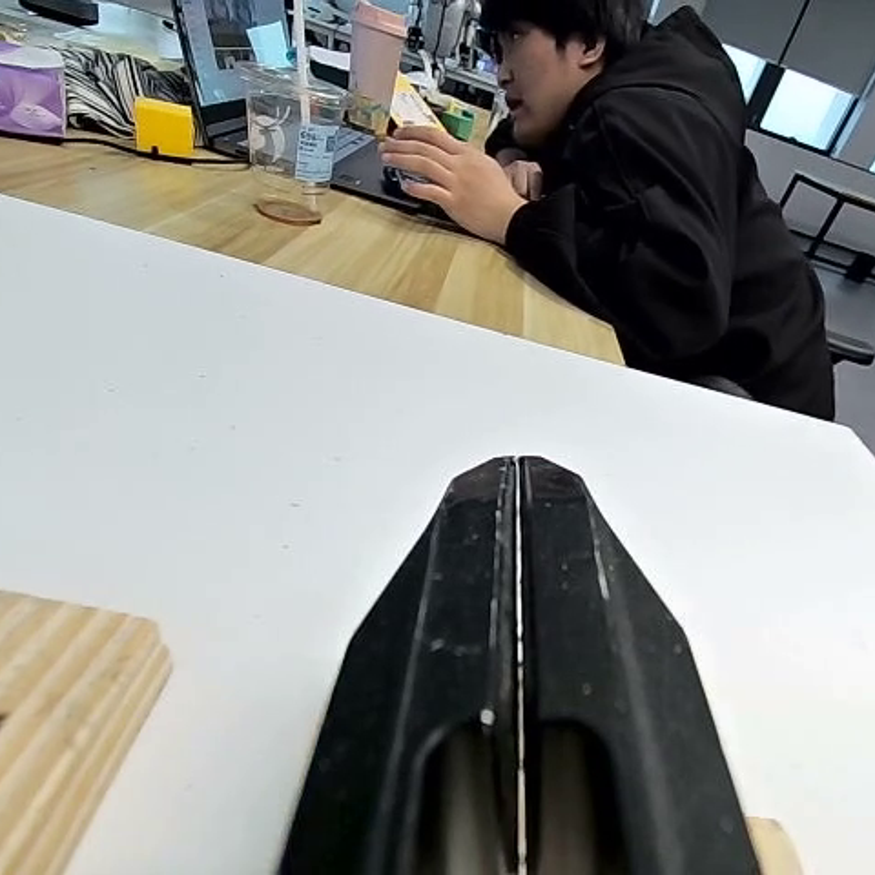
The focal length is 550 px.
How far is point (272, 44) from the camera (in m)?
0.823
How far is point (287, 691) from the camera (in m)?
0.177
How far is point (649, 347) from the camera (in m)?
0.626
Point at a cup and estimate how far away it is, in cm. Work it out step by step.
Pixel: (292, 144)
Edges: (248, 144), (334, 144)
Span in the image = 334 - 248 = 86 px
Actual span ~ 8.2 cm
Distance from the camera = focal length * actual span / span in the image = 550 * 8.2 / 86 = 52.4 cm
